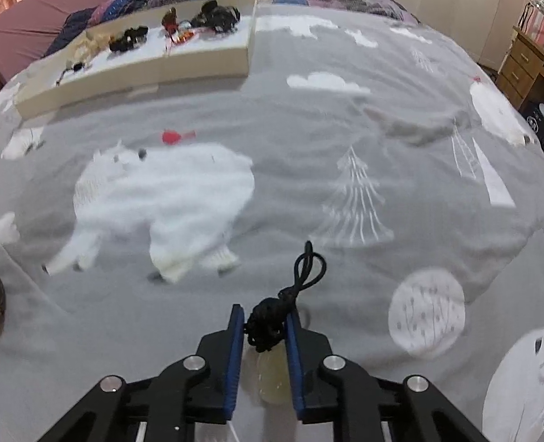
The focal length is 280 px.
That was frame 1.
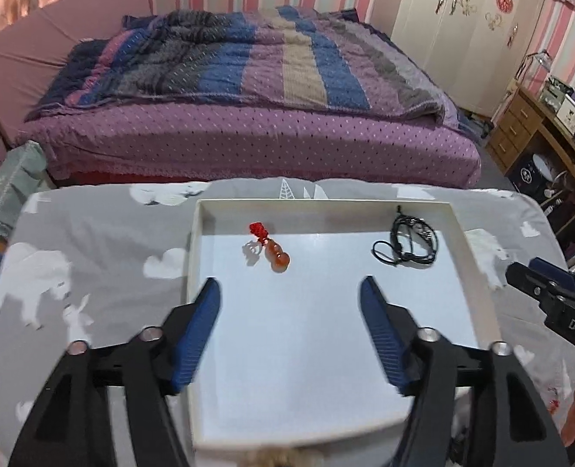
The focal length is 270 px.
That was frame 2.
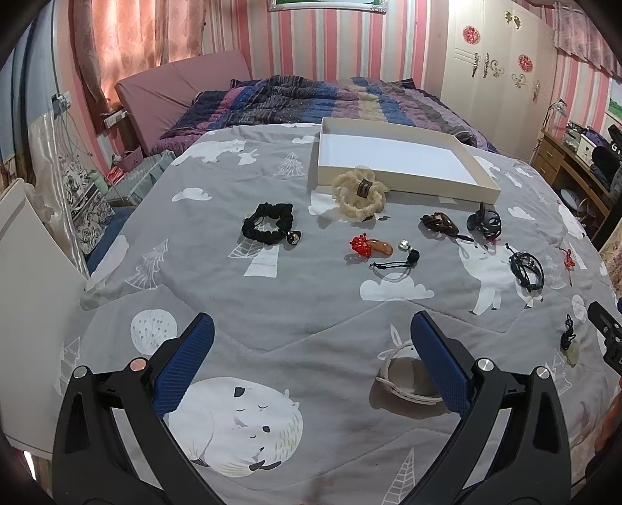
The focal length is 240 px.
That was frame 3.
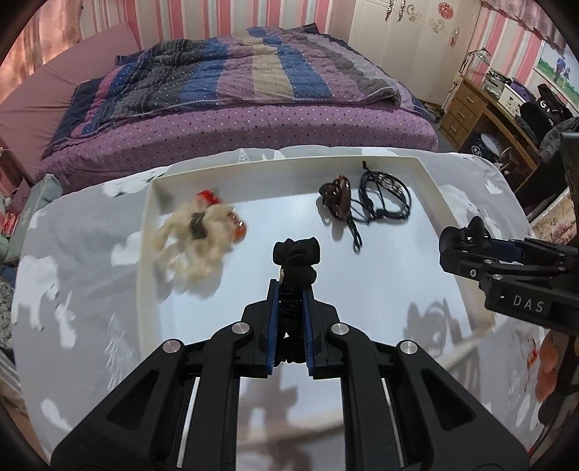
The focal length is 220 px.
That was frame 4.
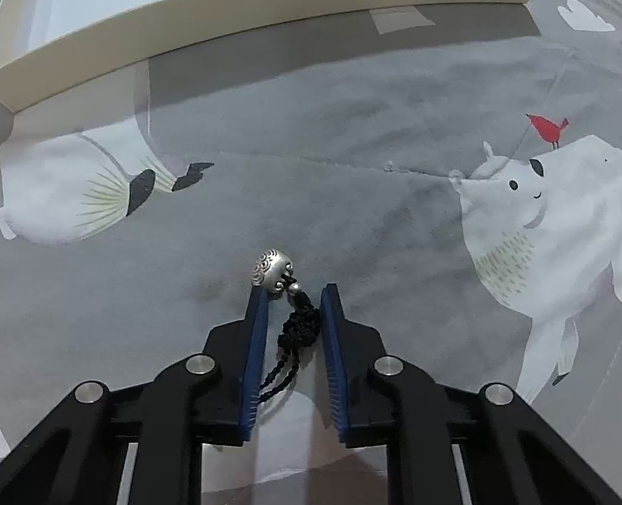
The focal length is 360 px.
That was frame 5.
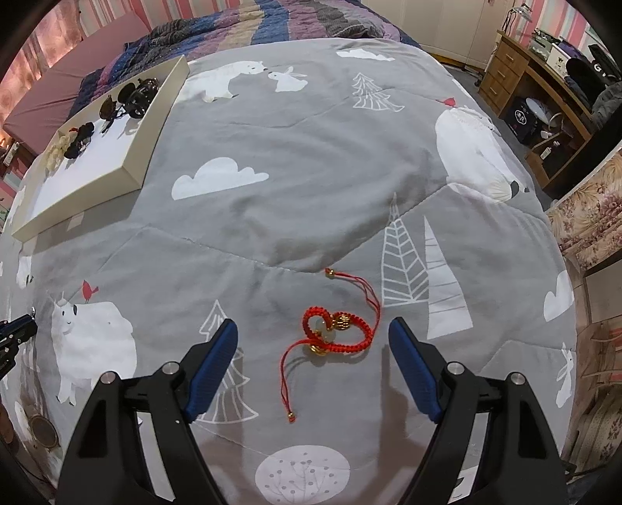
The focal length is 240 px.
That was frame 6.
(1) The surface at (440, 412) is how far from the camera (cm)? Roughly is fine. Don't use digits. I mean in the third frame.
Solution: Fifteen centimetres.
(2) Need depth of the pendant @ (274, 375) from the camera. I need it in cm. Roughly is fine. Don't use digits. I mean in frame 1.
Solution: Twelve centimetres.
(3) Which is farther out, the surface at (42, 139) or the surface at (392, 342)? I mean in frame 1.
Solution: The surface at (42, 139).
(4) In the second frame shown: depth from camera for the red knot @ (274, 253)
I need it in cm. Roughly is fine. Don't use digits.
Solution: Twenty-eight centimetres.
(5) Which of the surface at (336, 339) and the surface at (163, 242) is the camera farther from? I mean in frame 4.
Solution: The surface at (163, 242).
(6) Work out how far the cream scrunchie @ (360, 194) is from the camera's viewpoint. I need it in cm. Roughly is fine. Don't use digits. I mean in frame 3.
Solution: Thirty-two centimetres.
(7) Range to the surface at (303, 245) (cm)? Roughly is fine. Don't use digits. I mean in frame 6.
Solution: Fifteen centimetres.
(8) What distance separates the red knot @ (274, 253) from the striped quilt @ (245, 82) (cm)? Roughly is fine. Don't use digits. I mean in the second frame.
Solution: Eighty-six centimetres.
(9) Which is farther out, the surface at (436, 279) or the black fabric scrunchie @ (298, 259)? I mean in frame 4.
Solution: The surface at (436, 279).
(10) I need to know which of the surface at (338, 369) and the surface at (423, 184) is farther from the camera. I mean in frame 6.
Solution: The surface at (423, 184).
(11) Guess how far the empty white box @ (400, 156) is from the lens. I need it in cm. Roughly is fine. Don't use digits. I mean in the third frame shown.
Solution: Forty-four centimetres.
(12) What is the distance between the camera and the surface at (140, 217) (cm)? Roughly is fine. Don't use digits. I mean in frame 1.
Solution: Seventeen centimetres.
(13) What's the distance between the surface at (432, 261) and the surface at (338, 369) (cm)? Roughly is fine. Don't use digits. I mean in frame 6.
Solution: Nine centimetres.
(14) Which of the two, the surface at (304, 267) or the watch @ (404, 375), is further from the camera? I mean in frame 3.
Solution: The surface at (304, 267).
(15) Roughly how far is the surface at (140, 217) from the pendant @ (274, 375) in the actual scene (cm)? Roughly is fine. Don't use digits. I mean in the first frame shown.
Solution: Thirteen centimetres.
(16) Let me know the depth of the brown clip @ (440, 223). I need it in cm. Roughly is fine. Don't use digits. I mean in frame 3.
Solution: Twenty-nine centimetres.
